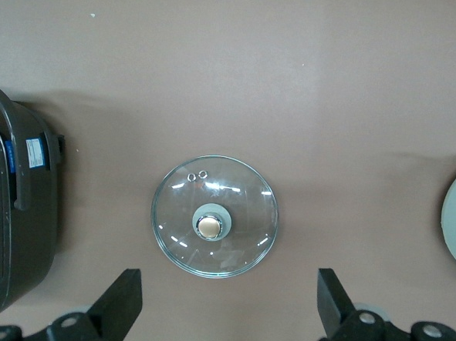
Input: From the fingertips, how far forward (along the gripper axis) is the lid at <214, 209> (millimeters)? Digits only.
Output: 363
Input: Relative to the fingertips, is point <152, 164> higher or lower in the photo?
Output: higher
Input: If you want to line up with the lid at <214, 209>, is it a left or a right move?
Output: left
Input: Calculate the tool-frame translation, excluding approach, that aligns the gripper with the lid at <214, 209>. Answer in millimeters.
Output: left by 51, then down by 53
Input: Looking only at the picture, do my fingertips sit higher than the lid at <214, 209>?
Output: no
